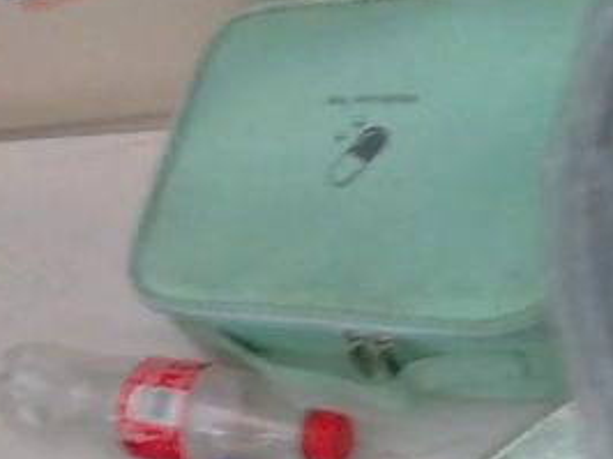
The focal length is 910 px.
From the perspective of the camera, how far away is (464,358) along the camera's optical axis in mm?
443

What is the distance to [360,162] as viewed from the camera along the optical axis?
1.631ft

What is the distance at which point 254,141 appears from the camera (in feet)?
1.75

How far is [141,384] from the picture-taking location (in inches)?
19.78

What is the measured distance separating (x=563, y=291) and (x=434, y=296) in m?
0.24

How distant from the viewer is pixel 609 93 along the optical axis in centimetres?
21.4

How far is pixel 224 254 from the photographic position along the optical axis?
49.5cm

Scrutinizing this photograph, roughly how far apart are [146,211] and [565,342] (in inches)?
14.87

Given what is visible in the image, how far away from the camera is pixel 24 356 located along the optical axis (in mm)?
567

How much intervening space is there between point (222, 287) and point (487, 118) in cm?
15.8

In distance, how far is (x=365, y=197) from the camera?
1.584 ft

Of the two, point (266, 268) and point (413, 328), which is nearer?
point (413, 328)

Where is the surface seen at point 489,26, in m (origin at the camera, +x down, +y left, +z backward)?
(-0.107, -0.094, -0.508)

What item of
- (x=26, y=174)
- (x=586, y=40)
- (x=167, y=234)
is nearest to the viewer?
(x=586, y=40)

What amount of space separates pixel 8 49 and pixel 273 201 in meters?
0.33

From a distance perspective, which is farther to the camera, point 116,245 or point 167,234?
point 116,245

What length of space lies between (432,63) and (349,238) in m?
0.11

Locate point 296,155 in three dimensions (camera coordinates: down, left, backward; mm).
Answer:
(-41, 7, -516)

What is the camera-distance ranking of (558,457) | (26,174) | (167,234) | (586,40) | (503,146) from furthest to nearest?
(26,174) → (167,234) → (503,146) → (558,457) → (586,40)

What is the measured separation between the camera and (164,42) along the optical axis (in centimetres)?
66.2

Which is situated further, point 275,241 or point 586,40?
point 275,241

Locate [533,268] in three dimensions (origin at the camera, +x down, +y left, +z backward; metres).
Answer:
(0.018, -0.098, -0.418)

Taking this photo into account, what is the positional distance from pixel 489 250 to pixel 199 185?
7.02 inches
